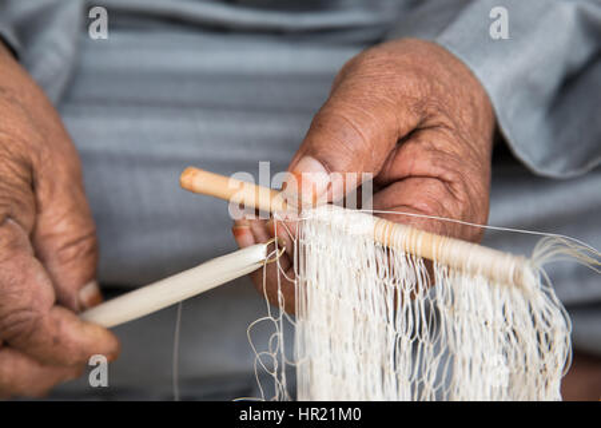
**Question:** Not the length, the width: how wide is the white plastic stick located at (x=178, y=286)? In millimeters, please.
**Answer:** Around 11 mm, I'd say.

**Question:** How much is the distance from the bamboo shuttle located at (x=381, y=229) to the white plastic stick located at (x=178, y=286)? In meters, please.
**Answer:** Best guess: 0.09 m.

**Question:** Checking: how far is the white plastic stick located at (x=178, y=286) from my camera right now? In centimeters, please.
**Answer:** 38 cm from the camera.

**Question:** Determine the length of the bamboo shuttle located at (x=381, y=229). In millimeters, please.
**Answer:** Approximately 140 mm.

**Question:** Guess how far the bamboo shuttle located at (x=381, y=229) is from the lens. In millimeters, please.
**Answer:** 351 mm, roughly.

